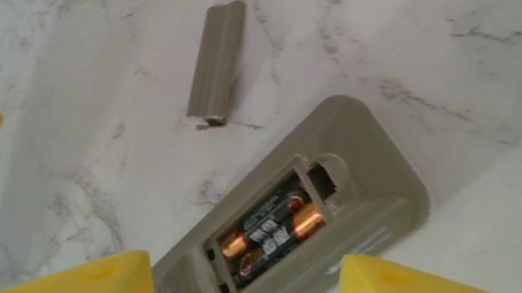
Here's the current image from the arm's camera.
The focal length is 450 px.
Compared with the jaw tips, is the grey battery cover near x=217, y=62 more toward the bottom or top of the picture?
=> Top.
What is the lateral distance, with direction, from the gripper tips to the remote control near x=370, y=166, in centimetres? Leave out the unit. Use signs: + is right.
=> 3.6
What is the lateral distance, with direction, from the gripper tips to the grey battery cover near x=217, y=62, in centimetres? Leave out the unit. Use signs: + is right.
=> -1.3
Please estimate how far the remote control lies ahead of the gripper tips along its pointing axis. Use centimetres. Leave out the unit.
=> 4.2
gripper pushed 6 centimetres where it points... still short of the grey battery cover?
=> Yes.
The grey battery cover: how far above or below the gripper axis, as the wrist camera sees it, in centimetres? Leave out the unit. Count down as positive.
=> -0.3
